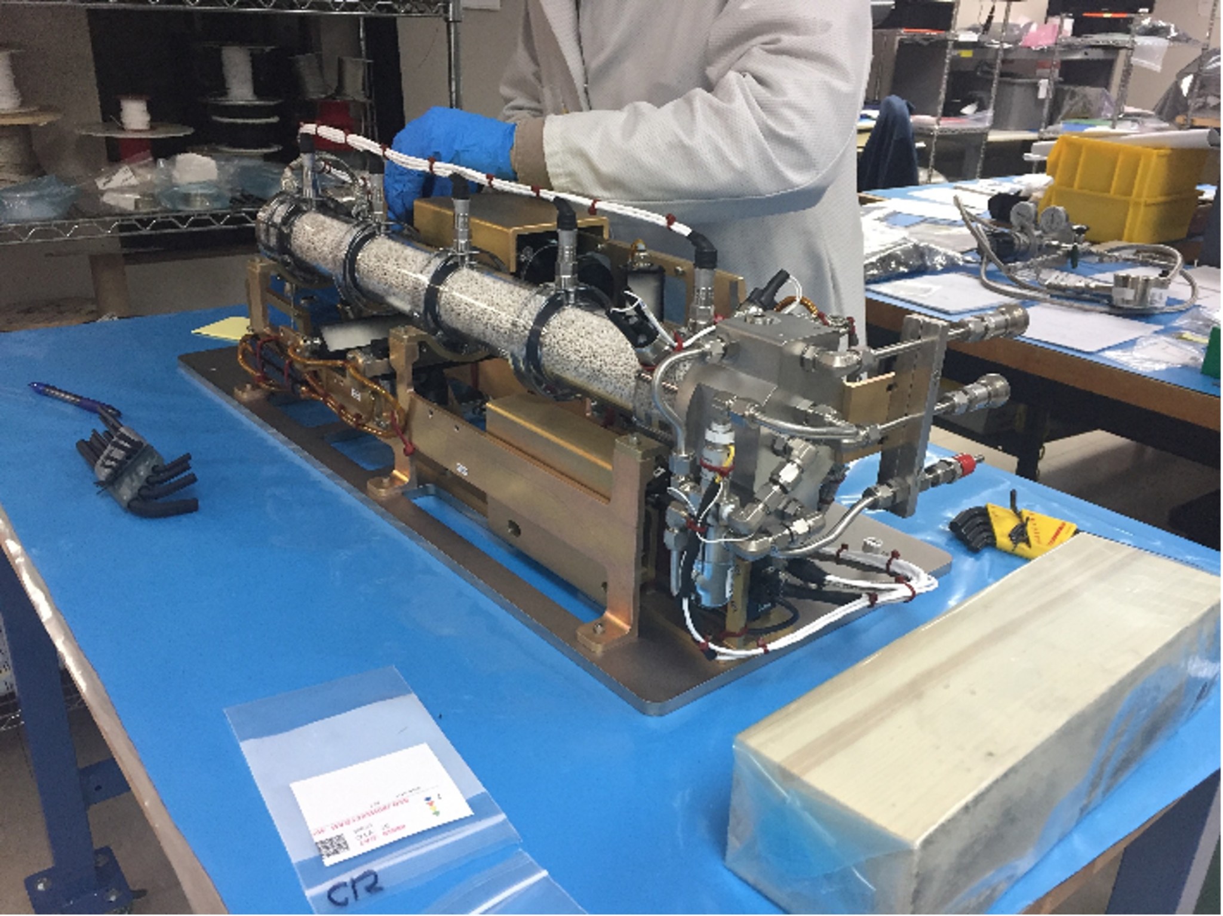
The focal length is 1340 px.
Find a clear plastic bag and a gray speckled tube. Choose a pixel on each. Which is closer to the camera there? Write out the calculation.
Clear plastic bag: pixel (347, 744), depth ≈ 109.4 cm
Gray speckled tube: pixel (478, 307), depth ≈ 131.4 cm
Depths: 109.4 < 131.4
Closer to the camera: clear plastic bag
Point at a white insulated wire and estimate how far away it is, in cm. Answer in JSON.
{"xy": [493, 183], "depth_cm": 137.3}
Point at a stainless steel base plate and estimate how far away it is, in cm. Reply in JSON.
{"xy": [620, 667], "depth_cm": 118.6}
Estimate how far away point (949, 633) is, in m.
1.09
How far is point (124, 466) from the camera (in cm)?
147.2
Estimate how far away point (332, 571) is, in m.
1.34
